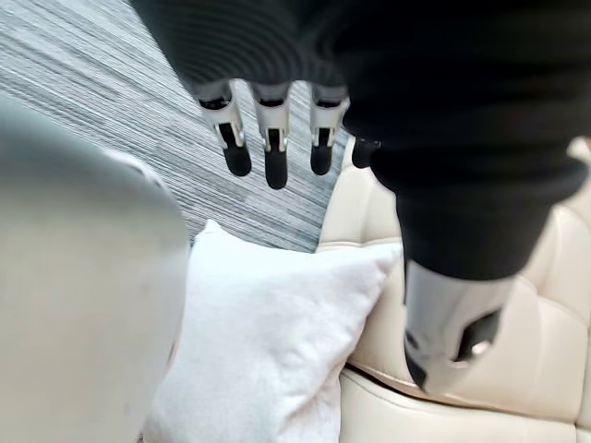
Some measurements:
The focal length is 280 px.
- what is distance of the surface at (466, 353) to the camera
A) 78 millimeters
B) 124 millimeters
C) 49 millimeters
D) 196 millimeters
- A
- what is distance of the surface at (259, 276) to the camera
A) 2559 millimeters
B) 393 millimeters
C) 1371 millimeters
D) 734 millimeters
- B
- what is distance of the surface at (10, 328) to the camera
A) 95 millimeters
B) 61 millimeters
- A
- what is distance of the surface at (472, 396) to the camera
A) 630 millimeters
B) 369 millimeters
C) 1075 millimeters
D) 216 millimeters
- B
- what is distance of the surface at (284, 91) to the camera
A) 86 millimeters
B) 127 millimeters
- B
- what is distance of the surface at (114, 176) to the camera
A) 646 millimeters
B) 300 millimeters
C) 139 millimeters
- C
